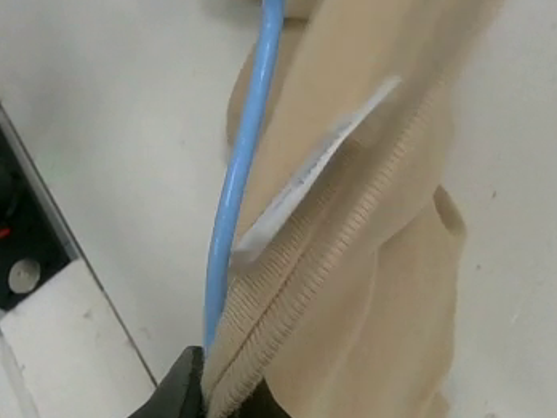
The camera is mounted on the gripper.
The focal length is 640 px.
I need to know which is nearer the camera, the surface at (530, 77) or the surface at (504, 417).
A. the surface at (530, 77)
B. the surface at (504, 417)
B
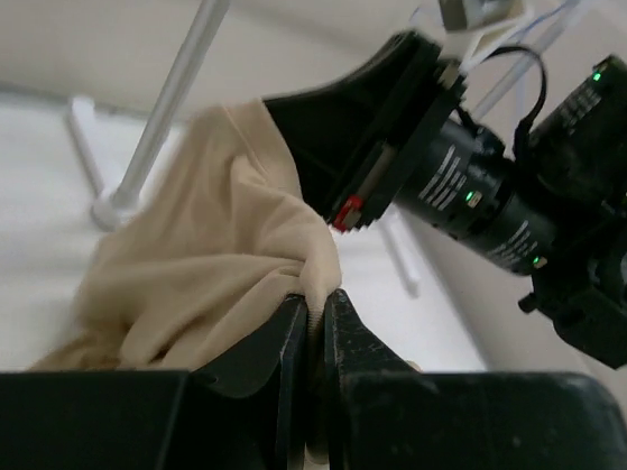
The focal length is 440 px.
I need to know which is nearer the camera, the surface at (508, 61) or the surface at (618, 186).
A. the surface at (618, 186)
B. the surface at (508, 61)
A
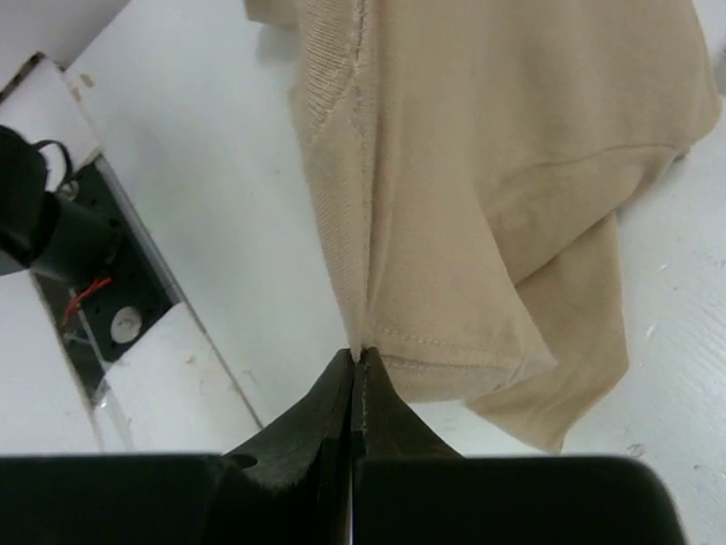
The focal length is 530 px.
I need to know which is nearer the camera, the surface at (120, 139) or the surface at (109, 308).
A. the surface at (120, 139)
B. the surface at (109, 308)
B
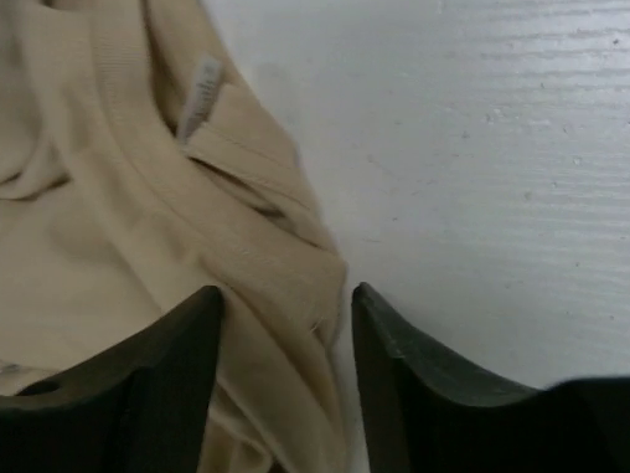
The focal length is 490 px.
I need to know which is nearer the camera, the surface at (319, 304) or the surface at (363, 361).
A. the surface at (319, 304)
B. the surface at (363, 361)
B
